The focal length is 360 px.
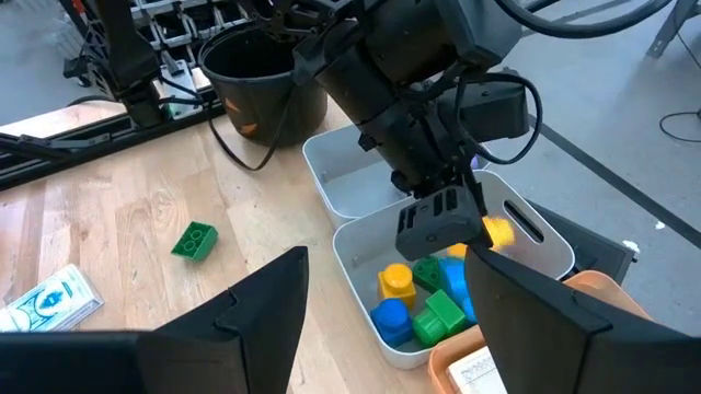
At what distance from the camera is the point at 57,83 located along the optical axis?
2.313 metres

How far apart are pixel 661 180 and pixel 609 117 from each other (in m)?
0.441

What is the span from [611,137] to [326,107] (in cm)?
175.0

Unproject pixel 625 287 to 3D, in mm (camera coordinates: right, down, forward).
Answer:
(963, 309, 1225)

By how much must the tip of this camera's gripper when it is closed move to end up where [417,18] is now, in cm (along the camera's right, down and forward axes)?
(2.4, -11.4, 7.5)

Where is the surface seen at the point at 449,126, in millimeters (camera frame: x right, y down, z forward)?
(71, -53, 256)

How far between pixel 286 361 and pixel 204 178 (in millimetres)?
485

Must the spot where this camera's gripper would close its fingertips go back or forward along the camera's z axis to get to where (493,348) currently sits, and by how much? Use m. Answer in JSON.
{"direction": "back", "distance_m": 0.021}

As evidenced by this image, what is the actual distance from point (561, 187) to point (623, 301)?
4.615ft

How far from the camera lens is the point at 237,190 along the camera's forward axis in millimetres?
499

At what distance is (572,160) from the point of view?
5.338 ft

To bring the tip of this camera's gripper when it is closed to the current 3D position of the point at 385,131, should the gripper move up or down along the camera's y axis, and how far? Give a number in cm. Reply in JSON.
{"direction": "up", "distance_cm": 6.7}

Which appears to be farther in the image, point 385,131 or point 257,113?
point 257,113

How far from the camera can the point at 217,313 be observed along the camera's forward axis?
0.063 meters

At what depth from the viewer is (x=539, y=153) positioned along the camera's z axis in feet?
5.465

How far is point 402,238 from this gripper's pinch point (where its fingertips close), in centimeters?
12.5

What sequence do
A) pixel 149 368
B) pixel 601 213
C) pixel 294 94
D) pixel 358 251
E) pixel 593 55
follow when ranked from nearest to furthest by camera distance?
pixel 149 368 → pixel 358 251 → pixel 294 94 → pixel 601 213 → pixel 593 55

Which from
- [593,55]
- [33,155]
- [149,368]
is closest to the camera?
[149,368]

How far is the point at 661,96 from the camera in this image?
1874 mm

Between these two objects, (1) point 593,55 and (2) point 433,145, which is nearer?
(2) point 433,145

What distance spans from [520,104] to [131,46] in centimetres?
49.6

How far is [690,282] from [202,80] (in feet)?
5.408

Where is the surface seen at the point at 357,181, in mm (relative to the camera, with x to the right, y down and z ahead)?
(8, -25, 493)

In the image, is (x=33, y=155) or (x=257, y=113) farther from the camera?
(x=33, y=155)

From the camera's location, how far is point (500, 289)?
3.31 inches

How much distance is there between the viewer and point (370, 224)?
36.5 cm

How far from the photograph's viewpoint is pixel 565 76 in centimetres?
206.5
